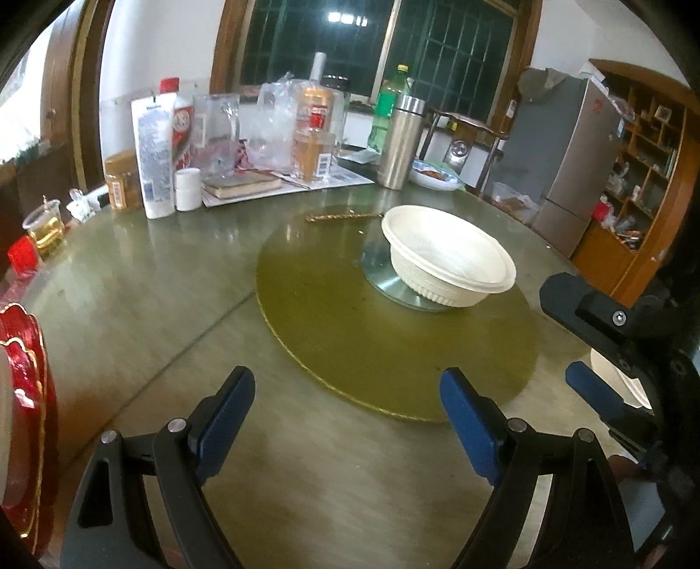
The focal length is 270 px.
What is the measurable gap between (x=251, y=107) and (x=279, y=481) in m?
1.56

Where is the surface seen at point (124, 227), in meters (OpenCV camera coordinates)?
(-0.319, -0.098, 0.277)

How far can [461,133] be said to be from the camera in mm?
1133

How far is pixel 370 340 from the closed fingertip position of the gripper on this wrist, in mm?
80

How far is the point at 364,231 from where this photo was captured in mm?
326

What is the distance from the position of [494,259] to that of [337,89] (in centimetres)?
43.4

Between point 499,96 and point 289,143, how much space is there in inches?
70.53

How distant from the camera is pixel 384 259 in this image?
0.946 ft

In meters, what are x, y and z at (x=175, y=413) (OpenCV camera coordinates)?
(-0.121, 0.082, 0.148)

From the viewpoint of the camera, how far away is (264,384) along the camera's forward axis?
0.18 metres

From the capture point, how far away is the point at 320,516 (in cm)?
12.2

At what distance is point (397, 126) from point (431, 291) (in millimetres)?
353

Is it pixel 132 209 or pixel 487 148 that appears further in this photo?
pixel 487 148

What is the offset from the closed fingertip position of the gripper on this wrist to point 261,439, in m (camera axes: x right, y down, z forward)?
(-0.056, 0.059, 0.023)

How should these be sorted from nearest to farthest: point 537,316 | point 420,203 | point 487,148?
point 537,316 < point 420,203 < point 487,148

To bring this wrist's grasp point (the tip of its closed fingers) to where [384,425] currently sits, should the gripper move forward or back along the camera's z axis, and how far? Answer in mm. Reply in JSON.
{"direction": "forward", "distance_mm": 47}

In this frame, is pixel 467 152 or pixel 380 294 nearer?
pixel 380 294

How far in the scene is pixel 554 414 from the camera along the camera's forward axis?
199mm

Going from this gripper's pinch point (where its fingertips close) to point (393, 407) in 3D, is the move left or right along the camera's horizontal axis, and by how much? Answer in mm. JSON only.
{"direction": "right", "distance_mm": 32}

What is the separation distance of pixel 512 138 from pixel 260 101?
1694 mm

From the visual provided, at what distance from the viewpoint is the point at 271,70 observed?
1.11m

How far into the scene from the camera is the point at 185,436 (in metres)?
0.06

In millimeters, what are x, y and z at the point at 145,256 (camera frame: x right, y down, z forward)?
(-235, -46, 248)

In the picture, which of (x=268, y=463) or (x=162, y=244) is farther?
(x=162, y=244)

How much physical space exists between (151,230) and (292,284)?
227mm

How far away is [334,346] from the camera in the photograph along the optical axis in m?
0.20

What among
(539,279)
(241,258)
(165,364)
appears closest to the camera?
(165,364)
